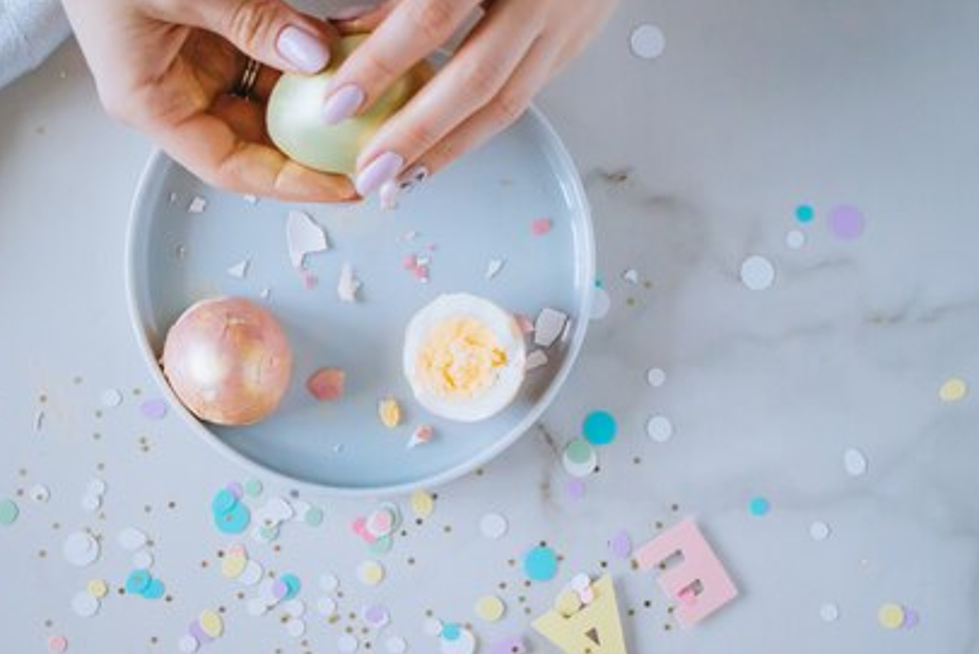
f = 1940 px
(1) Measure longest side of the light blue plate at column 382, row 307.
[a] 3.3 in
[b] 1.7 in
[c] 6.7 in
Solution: c
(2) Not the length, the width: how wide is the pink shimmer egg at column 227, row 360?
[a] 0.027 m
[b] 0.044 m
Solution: b
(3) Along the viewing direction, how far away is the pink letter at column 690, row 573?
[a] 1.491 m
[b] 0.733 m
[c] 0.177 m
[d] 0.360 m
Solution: b
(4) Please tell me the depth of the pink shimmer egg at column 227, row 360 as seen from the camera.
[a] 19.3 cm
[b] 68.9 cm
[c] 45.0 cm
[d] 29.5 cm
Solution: b
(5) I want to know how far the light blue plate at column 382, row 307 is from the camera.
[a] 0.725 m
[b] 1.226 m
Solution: a
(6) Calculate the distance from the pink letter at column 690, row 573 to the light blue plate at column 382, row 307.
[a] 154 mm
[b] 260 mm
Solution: a
